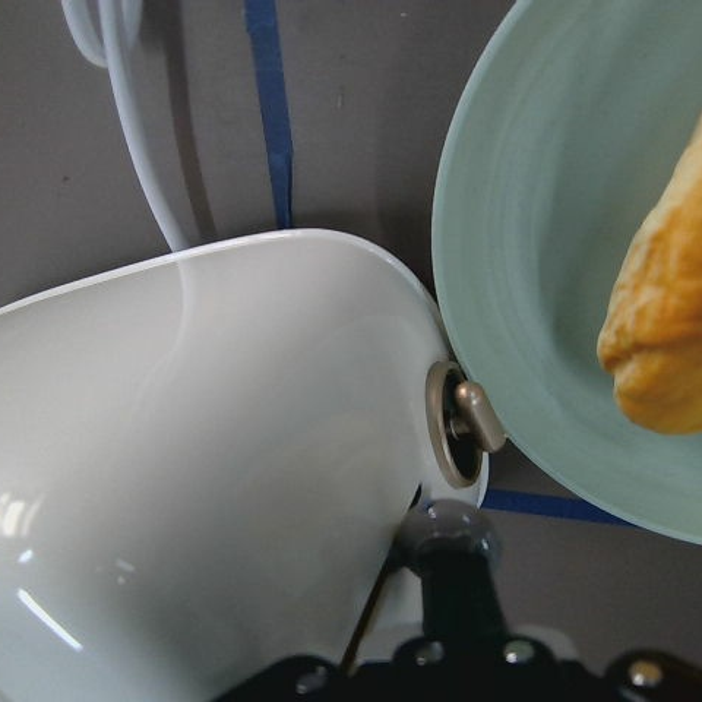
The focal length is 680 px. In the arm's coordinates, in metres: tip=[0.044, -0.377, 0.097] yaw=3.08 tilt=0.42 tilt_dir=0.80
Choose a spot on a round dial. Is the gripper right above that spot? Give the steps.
Round dial: at (461, 426)
Where the gripper would land: (503, 437)
Error right in the picture: about -0.010 m
Error up in the picture: about 0.015 m
Picture right, in the arm's axes = (cos(yaw), sin(yaw)) = (cos(3.08), sin(3.08)) = (-0.998, 0.062)
Picture up, in the arm's axes = (-sin(yaw), cos(yaw)) = (-0.062, -0.998)
Move = error right * picture right + error up * picture up = -0.010 * (-0.998, 0.062) + 0.015 * (-0.062, -0.998) = (0.009, -0.016) m
Target = tip + move = (0.044, -0.377) + (0.009, -0.016) = (0.053, -0.393) m
Distance to move = sqrt(0.009^2 + (-0.016)^2) = 0.018 m
Lined up (within 0.02 m)? 0.018 < 0.02, so yes
